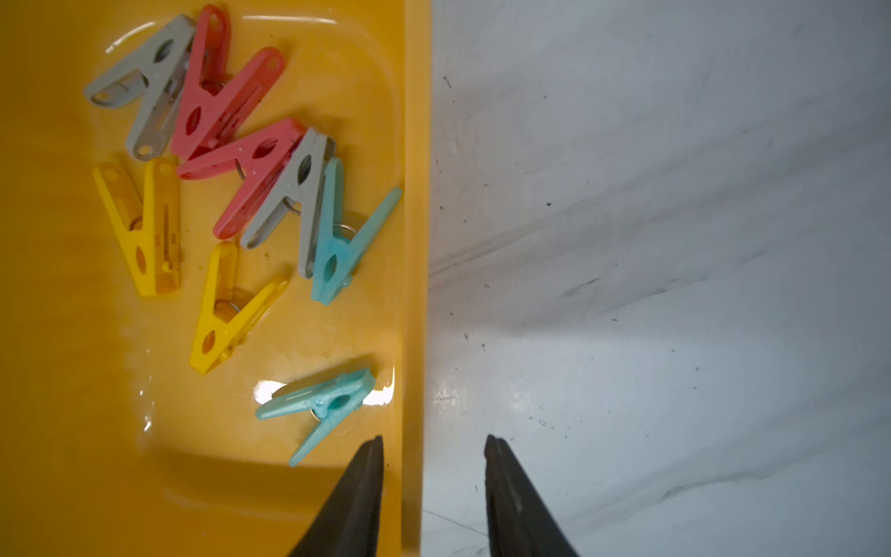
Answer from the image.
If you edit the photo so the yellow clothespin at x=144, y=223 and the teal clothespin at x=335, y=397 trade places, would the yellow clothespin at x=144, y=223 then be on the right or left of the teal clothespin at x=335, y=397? right
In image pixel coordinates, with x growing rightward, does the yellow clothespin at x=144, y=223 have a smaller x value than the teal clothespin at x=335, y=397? yes
